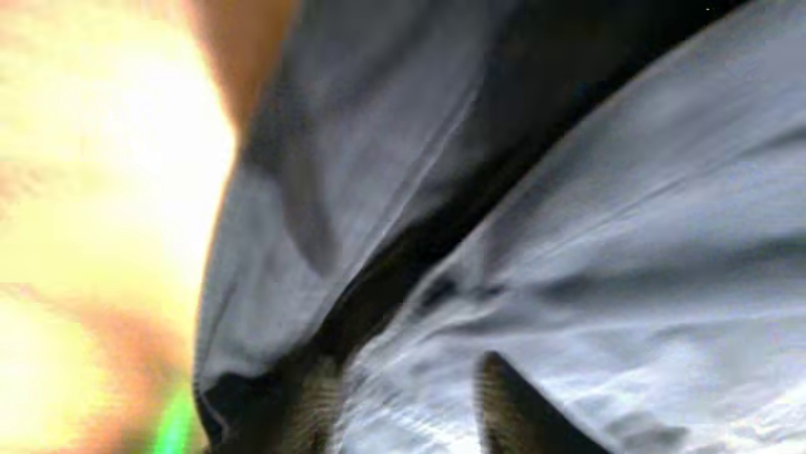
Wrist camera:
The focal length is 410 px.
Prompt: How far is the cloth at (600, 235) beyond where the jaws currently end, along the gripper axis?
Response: about 0.051 m

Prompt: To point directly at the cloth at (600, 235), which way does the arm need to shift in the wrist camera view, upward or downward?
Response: up

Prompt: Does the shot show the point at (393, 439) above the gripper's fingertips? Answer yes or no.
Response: no

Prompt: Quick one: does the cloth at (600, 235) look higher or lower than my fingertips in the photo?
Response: higher

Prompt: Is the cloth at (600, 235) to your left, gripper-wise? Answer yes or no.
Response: no

